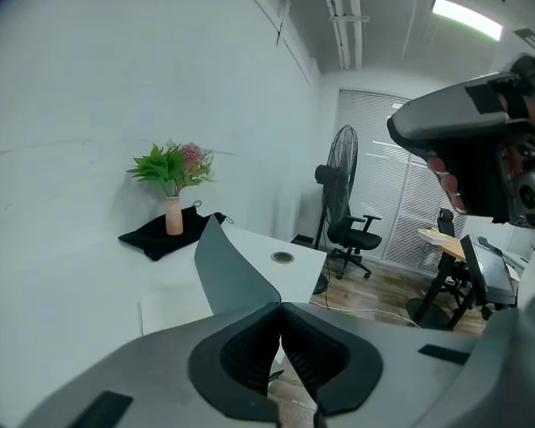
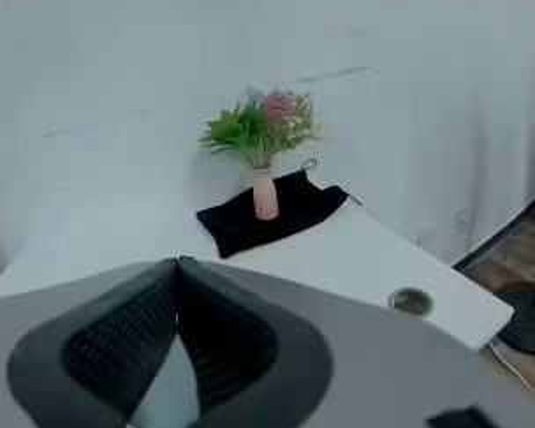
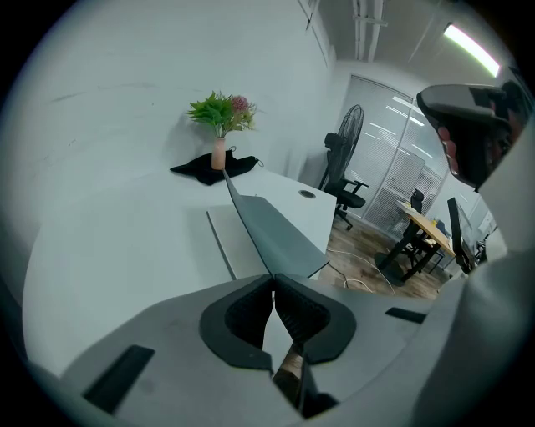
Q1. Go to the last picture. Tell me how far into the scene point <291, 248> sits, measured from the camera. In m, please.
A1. Its depth is about 0.19 metres.

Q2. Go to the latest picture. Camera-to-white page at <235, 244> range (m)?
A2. It's about 0.19 metres away.

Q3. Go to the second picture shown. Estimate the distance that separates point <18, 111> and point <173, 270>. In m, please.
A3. Approximately 0.71 metres.

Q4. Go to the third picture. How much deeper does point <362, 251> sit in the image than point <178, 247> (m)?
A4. Around 1.16 metres, I think.

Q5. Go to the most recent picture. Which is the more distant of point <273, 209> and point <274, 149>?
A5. Point <274, 149>, it's more distant.

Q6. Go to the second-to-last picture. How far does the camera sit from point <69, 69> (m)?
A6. Roughly 0.45 metres.

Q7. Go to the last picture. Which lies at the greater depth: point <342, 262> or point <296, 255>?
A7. Farther: point <342, 262>

